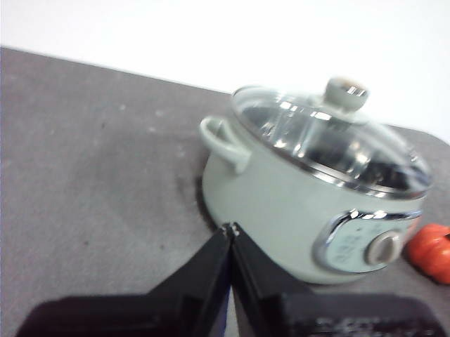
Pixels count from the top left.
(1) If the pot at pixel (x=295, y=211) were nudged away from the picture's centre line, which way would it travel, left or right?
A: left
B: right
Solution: B
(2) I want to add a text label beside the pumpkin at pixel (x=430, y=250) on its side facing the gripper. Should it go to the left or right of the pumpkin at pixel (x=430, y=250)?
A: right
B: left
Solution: B
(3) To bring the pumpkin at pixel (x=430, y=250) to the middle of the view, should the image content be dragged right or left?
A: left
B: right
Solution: A
